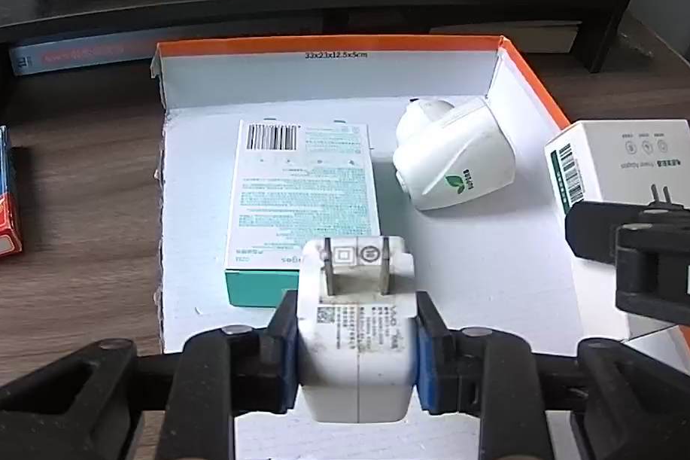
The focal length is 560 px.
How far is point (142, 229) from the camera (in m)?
0.277
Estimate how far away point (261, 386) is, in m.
0.100
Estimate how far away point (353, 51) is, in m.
0.345
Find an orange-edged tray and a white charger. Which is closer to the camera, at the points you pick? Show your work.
Orange-edged tray: pixel (533, 85), depth ≈ 33.1 cm
White charger: pixel (358, 341), depth ≈ 11.6 cm
Compare the depths: 11.6 < 33.1
Closer to the camera: white charger
